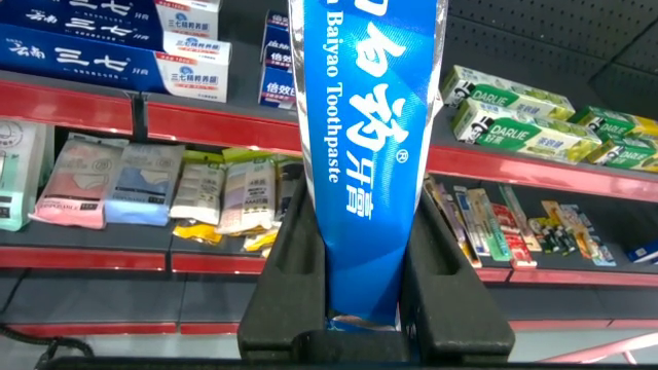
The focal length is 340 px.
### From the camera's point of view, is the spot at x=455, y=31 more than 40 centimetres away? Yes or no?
yes

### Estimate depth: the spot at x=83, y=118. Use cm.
36.9 centimetres

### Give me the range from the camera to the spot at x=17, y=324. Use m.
0.919 metres

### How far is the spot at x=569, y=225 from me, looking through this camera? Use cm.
104.5 centimetres

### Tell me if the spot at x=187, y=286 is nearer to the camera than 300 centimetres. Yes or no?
yes

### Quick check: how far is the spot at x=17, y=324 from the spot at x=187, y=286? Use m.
0.421 metres

